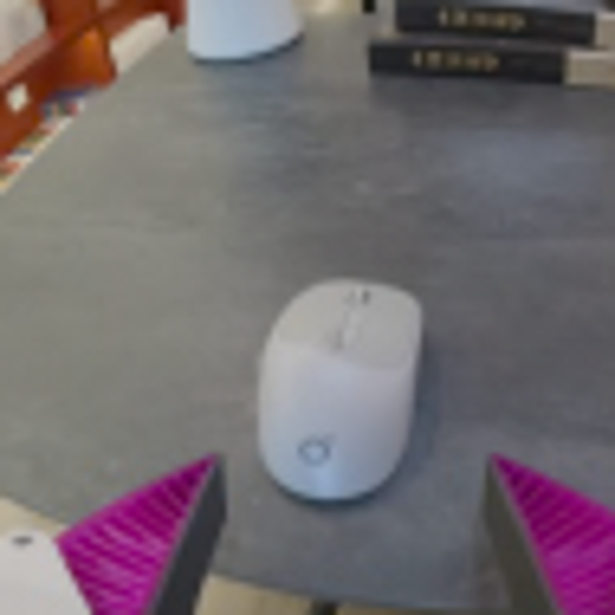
estimated depth of point 417,566:
20 centimeters
estimated depth of point 585,333:
25 centimeters
estimated depth of point 605,411:
22 centimeters
estimated depth of point 611,436:
22 centimeters
estimated depth of point 158,462:
24 centimeters
estimated depth of point 145,216:
37 centimeters
